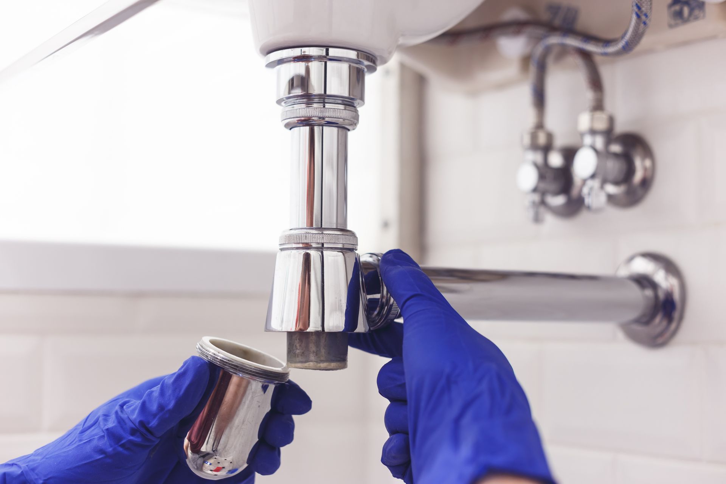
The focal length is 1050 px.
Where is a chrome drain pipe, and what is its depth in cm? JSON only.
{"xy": [319, 206], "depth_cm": 61.1}
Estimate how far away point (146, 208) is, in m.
0.908
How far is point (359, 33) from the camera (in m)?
0.603
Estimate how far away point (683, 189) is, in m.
0.780
